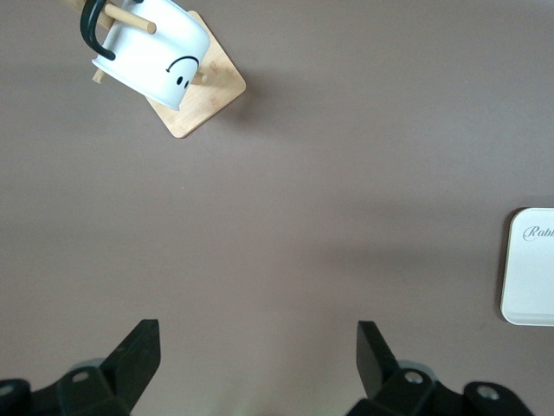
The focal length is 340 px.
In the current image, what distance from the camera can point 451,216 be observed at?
60.7cm

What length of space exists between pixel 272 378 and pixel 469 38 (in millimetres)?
721

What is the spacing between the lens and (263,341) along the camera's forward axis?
663mm

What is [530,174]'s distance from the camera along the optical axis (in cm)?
58.9

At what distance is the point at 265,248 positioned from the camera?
634 mm

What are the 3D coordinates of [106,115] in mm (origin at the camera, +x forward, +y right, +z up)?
(613, -320, 176)

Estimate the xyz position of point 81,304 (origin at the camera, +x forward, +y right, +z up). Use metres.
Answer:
(0.672, -0.400, -0.188)

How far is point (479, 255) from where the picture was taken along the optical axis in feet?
2.017

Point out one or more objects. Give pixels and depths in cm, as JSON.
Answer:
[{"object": "cup", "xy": [156, 52], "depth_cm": 30.3}]

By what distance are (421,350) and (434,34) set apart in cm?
57.7

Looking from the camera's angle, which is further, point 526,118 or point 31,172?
point 31,172

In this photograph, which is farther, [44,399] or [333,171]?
[333,171]

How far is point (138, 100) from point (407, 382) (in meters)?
0.636

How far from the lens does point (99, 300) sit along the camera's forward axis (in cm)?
66.8

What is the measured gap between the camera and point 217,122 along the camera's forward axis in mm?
604

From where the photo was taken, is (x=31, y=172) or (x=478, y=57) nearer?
(x=478, y=57)

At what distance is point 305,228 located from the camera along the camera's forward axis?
2.048 ft

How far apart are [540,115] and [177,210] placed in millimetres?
664
